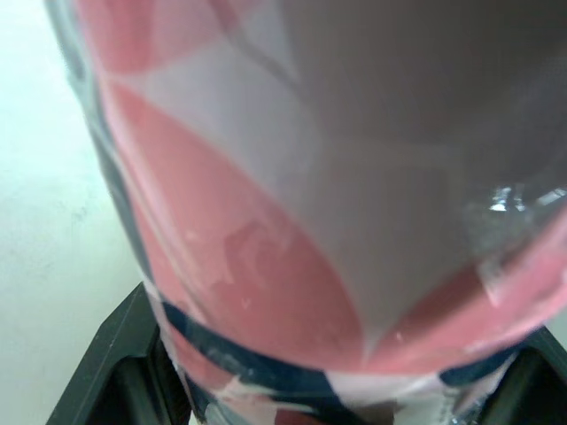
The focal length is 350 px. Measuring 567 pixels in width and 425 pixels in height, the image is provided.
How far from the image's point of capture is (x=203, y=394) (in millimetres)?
63

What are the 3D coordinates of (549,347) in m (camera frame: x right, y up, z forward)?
(0.046, -0.023, 0.059)

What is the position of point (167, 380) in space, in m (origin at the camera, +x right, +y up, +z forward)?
(-0.022, -0.032, 0.065)

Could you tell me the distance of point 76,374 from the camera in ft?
0.194

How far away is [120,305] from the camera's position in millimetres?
70

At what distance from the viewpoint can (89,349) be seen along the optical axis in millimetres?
62

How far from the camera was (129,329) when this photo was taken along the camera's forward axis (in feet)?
0.213

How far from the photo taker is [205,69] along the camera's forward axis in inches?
2.73

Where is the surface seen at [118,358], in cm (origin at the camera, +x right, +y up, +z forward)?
(-2.9, -2.6, 6.0)

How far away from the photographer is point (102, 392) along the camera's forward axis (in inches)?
2.23

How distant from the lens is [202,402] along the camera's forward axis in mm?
63

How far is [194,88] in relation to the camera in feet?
0.231
